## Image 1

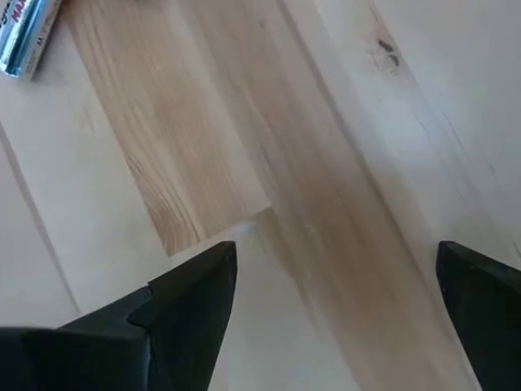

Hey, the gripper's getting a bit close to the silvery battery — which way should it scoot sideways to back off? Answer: right
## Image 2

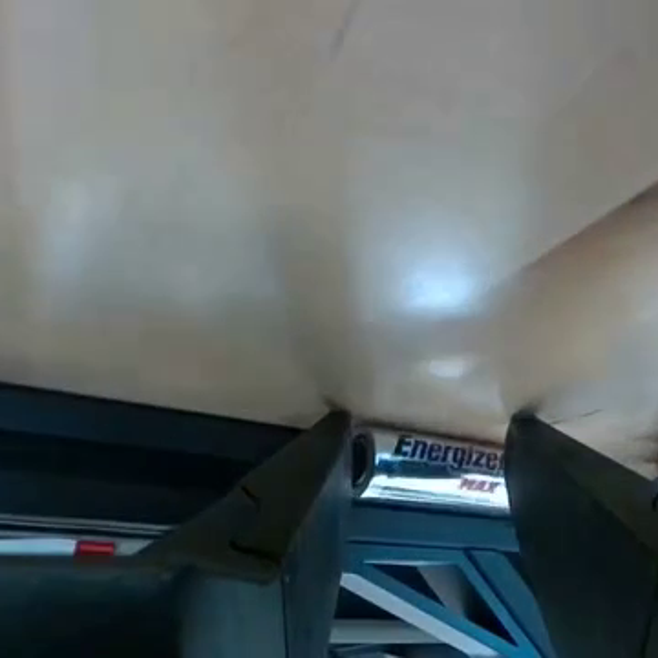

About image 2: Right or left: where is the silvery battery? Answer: right
